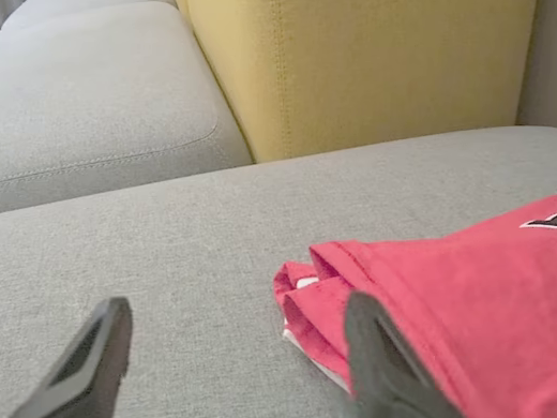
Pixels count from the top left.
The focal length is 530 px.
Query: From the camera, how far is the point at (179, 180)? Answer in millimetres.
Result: The camera is 472 millimetres from the point at (179, 180).
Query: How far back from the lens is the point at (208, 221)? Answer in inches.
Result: It's roughly 14.7 inches from the lens.
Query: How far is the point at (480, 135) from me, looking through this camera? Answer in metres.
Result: The camera is 0.513 metres from the point at (480, 135).
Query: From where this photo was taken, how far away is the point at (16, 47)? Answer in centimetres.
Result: It's roughly 109.2 centimetres from the lens.
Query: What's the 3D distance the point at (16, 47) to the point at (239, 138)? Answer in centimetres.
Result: ~66.5 centimetres
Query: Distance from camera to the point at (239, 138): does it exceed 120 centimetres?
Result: no
